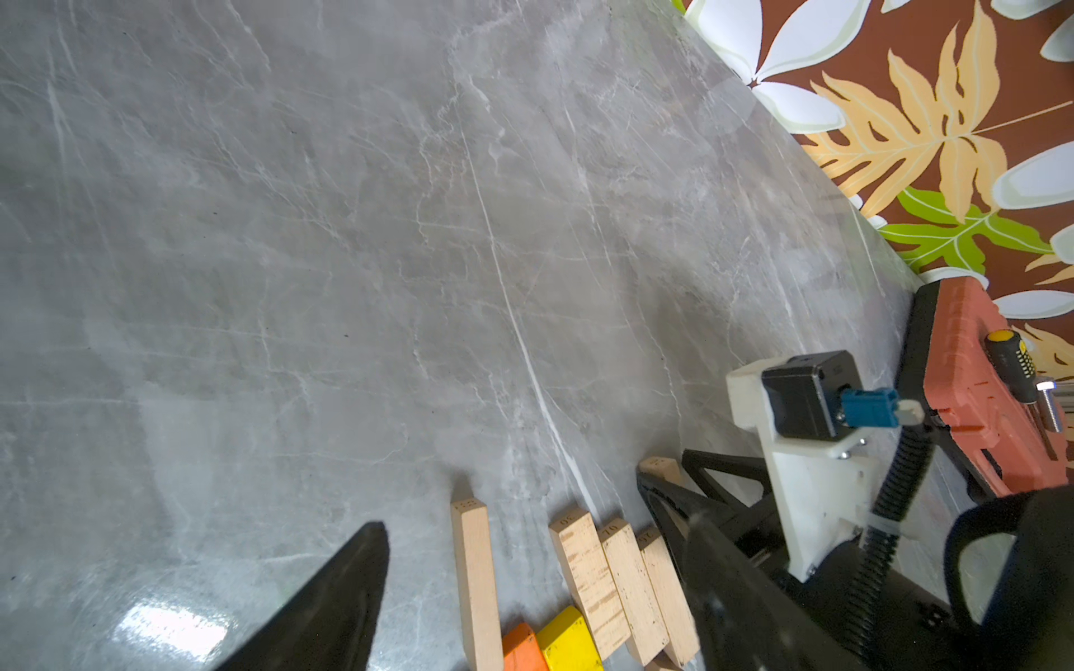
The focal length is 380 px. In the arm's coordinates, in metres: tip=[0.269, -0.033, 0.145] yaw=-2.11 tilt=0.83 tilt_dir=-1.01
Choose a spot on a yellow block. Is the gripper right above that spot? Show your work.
Yellow block: at (568, 648)
Going straight down, the gripper lands at: (428, 482)
Gap right in the image ≈ 0.082 m
Gap up in the image ≈ -0.087 m
Image right, in the arm's axes = (cos(yaw), sin(yaw)) = (cos(-2.11), sin(-2.11)) = (-0.513, -0.858)
Image up, in the arm's axes = (-sin(yaw), cos(yaw)) = (0.858, -0.513)
Move = gap right × image right + gap up × image up = 0.082 × (-0.513, -0.858) + (-0.087) × (0.858, -0.513) = (-0.117, -0.026) m
Target = tip + move = (0.269, -0.033) + (-0.117, -0.026) = (0.152, -0.059) m
Length of the move = √((-0.117)² + (-0.026)²) = 0.120 m
Lined up (within 0.02 m)? 0.120 ≥ 0.02, so no
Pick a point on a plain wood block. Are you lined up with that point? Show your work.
Plain wood block: at (483, 644)
Going straight down, the gripper lands at: (428, 482)
Gap right in the image ≈ 0.028 m
Gap up in the image ≈ -0.072 m
Image right, in the arm's axes = (cos(yaw), sin(yaw)) = (cos(-2.11), sin(-2.11)) = (-0.513, -0.858)
Image up, in the arm's axes = (-sin(yaw), cos(yaw)) = (0.858, -0.513)
Move = gap right × image right + gap up × image up = 0.028 × (-0.513, -0.858) + (-0.072) × (0.858, -0.513) = (-0.076, 0.013) m
Target = tip + move = (0.269, -0.033) + (-0.076, 0.013) = (0.193, -0.020) m
Length of the move = √((-0.076)² + 0.013²) = 0.077 m
Lined up (within 0.02 m)? 0.077 ≥ 0.02, so no
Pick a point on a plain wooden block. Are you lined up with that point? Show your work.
Plain wooden block: at (576, 541)
Going straight down, the gripper lands at: (428, 482)
Gap right in the image ≈ 0.088 m
Gap up in the image ≈ -0.035 m
Image right, in the arm's axes = (cos(yaw), sin(yaw)) = (cos(-2.11), sin(-2.11)) = (-0.513, -0.858)
Image up, in the arm's axes = (-sin(yaw), cos(yaw)) = (0.858, -0.513)
Move = gap right × image right + gap up × image up = 0.088 × (-0.513, -0.858) + (-0.035) × (0.858, -0.513) = (-0.075, -0.058) m
Target = tip + move = (0.269, -0.033) + (-0.075, -0.058) = (0.194, -0.091) m
Length of the move = √((-0.075)² + (-0.058)²) = 0.095 m
Lined up (within 0.02 m)? 0.095 ≥ 0.02, so no
